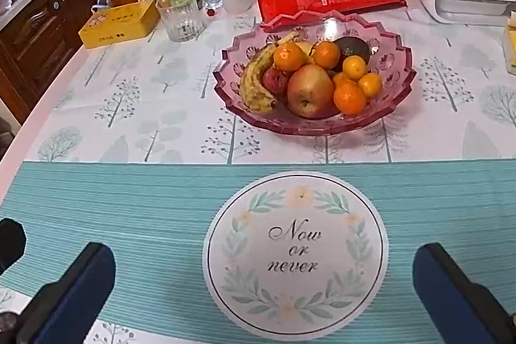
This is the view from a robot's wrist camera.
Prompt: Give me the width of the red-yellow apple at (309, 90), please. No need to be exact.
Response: I'd estimate 6 centimetres.

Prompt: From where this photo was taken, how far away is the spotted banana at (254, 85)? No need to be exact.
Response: The spotted banana at (254, 85) sits about 46 centimetres away.

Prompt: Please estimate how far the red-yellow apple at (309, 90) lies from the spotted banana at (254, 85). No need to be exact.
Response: Close to 7 centimetres.

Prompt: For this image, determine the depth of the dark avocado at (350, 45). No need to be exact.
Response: Roughly 49 centimetres from the viewpoint.

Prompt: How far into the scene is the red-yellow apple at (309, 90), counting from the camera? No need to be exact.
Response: About 45 centimetres.

